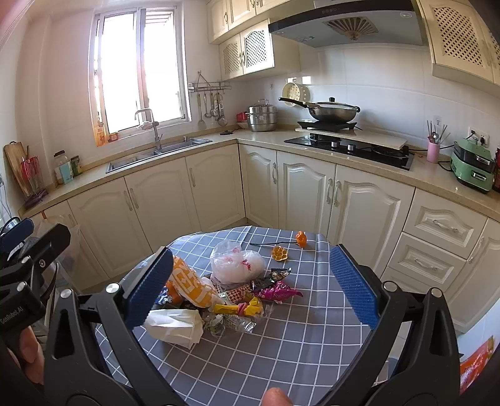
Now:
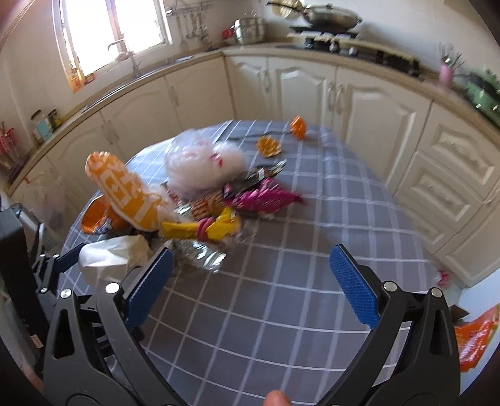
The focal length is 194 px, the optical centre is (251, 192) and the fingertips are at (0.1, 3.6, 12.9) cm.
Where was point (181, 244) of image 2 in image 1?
[228, 317]
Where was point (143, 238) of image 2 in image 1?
[198, 311]
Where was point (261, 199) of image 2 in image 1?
[276, 294]
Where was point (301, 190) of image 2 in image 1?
[300, 286]
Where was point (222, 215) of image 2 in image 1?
[252, 301]
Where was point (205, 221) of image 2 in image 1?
[243, 305]
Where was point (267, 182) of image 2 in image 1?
[280, 283]
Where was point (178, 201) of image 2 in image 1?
[218, 288]
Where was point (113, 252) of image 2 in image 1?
[177, 318]
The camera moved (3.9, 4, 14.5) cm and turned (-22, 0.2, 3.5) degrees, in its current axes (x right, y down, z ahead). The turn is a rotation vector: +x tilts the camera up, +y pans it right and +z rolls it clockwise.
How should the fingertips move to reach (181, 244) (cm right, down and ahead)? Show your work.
Match in image 1: (228, 317)
Lens distortion: large, but it mostly cancels out here
With the camera's turn undone = (228, 317) rotated by (22, -0.2, -3.5) degrees = (235, 230)
Disparity in x = 235 - 181 = 54 px
Pixels from centre = 235 - 251 = -16 px
Depth = (focal length · move right - pixels from centre · move ahead) / disparity = (194 · 3.9 - (-16) · 14.5) / 54 = (756.6 - (-232)) / 54 = 988.6 / 54 = 18.3 cm
Right of the camera ≈ -7.2 cm
Down from the camera ≈ 5.3 cm
From the fingertips = (right, down, depth) - fingertips = (-7.2, 5.3, 18.3) - (0.1, 3.6, 12.9) = (-7.3, 1.7, 5.4) cm
Between the fingers? no
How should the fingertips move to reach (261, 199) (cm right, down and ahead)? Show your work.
Match in image 1: (276, 294)
Lens distortion: too large to triangulate
Estimated depth ≈ 19.8 cm
Right of the camera = (x - centre x) · depth / focal length = (261 - 251) · 19.8 / 194 = 1.0 cm
Down from the camera = (y - centre y) · depth / focal length = (199 - 192) · 19.8 / 194 = 0.7 cm
From the fingertips = (right, down, depth) - fingertips = (1.0, 0.7, 19.8) - (0.1, 3.6, 12.9) = (0.9, -2.9, 6.9) cm
Between the fingers? no
